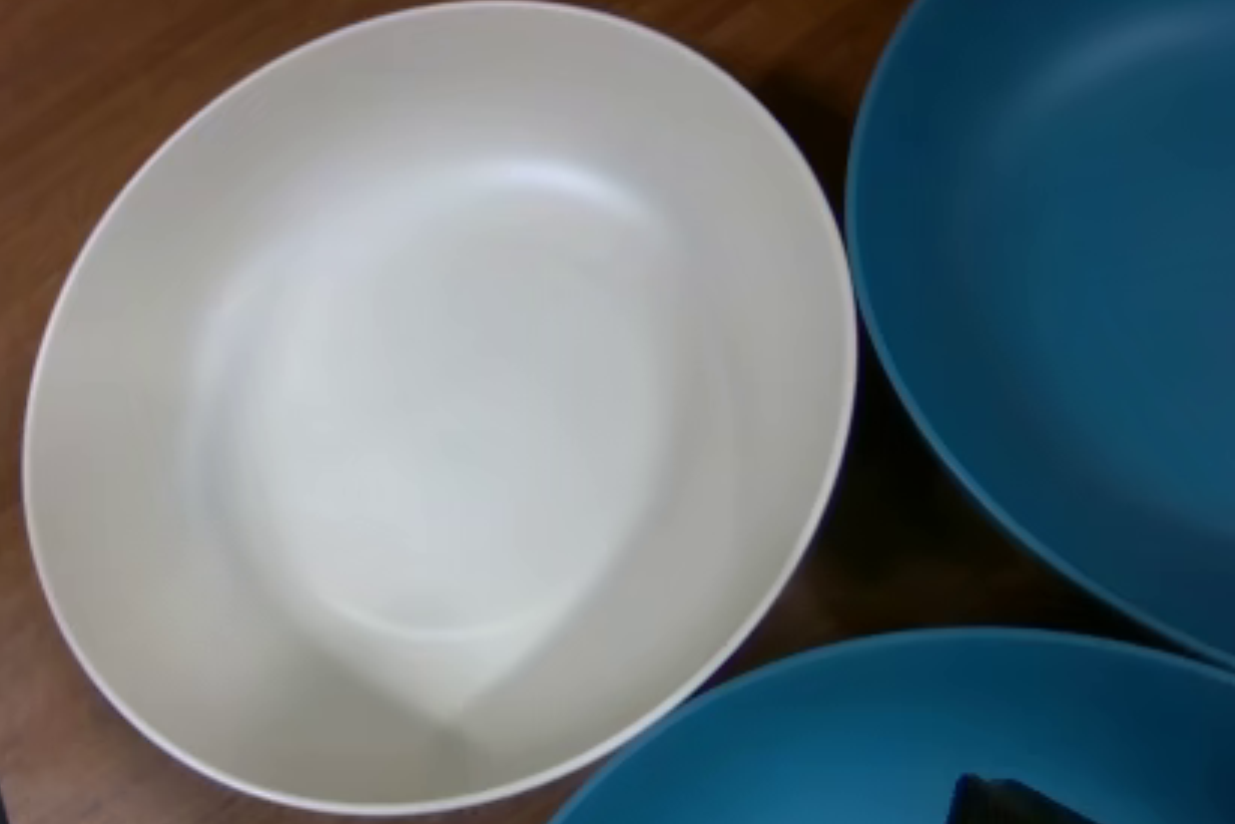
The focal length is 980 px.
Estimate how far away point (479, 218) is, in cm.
28.9
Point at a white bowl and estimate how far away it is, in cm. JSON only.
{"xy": [446, 365], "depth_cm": 27.7}
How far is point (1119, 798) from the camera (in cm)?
19.2
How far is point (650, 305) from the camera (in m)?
0.265
